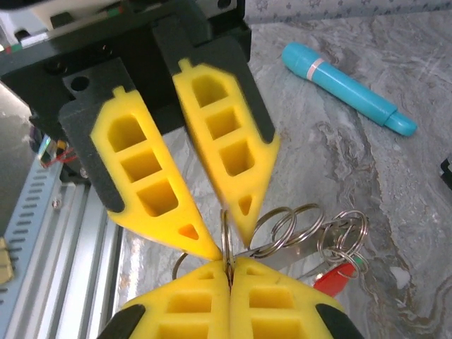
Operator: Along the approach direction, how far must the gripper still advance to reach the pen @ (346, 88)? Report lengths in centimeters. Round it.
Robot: Close to 35cm.
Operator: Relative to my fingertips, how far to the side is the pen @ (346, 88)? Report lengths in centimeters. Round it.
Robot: From here, 18cm to the right.
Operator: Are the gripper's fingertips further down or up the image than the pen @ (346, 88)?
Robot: In the image, the gripper's fingertips appear further down.
